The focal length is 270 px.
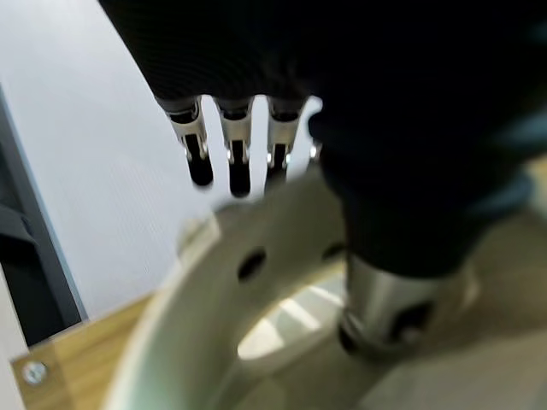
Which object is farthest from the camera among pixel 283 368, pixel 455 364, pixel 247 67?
pixel 283 368

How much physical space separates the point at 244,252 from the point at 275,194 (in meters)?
0.024

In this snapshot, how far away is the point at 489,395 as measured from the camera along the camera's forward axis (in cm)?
6.5

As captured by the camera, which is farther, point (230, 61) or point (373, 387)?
point (373, 387)

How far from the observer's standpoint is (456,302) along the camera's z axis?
10.1 centimetres

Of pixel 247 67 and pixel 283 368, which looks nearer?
pixel 247 67

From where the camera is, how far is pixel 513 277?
99 mm

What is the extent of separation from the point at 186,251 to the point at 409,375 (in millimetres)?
91

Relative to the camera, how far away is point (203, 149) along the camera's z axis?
7.14 inches

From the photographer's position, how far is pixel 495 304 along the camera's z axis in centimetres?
9.6

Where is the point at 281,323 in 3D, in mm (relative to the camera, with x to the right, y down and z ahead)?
(1, 47, 121)

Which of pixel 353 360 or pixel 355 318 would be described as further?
pixel 353 360

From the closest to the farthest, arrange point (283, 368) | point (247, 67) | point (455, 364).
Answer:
point (247, 67) → point (455, 364) → point (283, 368)

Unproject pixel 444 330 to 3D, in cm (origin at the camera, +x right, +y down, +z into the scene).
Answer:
(6.2, 4.1, 9.9)

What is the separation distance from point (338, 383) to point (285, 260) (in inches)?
1.96

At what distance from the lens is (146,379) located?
92 millimetres

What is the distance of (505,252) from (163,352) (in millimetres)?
133

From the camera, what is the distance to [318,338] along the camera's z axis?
11.4 cm

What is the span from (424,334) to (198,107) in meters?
0.148

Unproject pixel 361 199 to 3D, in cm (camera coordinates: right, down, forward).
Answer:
(1.7, -0.4, 5.6)

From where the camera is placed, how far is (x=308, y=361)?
0.358 ft

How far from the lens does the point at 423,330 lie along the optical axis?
0.270 ft

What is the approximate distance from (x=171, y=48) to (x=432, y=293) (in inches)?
3.66
